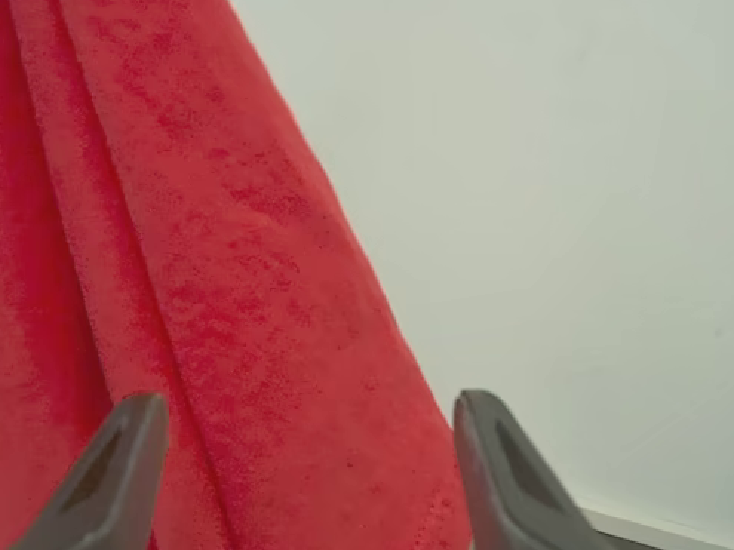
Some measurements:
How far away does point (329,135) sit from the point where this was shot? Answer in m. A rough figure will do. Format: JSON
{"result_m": 0.67}
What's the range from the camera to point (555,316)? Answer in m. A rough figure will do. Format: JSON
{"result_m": 0.64}
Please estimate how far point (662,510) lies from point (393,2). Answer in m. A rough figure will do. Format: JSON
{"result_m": 0.50}
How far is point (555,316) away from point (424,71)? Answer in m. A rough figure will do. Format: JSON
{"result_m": 0.23}
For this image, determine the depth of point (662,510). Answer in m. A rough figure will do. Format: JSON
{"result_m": 0.65}
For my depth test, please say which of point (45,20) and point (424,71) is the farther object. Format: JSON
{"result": "point (424,71)"}
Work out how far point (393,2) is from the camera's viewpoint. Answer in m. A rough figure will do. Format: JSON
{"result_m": 0.61}
